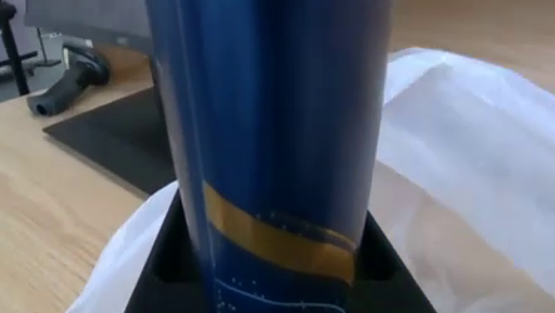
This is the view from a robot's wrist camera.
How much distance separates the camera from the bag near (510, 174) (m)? Somewhere near 0.174 m.
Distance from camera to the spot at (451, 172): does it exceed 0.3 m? no
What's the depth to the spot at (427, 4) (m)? Its depth is about 0.436 m.
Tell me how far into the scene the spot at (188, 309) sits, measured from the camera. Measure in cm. Roughly 7.1 cm.
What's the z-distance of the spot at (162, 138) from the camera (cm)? Its depth is about 44.7 cm.
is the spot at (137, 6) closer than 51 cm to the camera yes
